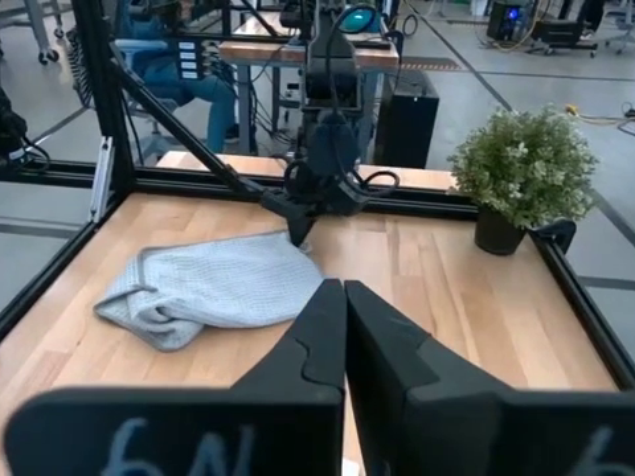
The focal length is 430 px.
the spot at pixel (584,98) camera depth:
4.02 m
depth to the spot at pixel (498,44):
5.62 m
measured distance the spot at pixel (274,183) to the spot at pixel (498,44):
5.87 m
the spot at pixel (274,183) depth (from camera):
0.81 m
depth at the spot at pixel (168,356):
0.48 m
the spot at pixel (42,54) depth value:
4.24 m
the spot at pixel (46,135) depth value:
2.84 m
